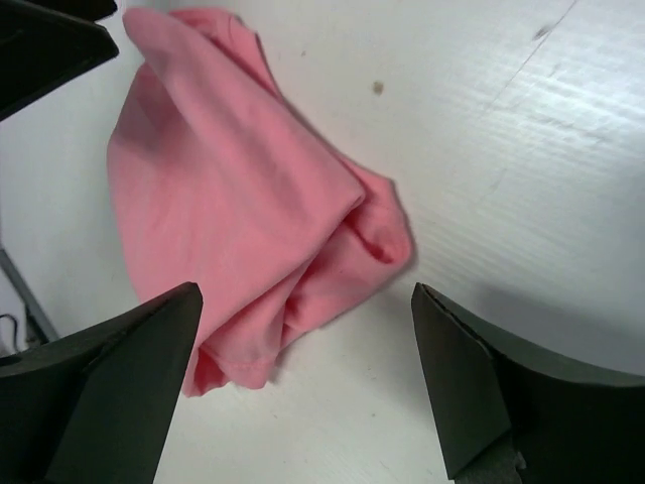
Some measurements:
How far should you strafe to line up with the salmon-pink cloth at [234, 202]? Tell me briefly. -> Something like 1.8 inches left.
For this image, determine the depth of the salmon-pink cloth. Tell me briefly. -> About 9.1 inches.
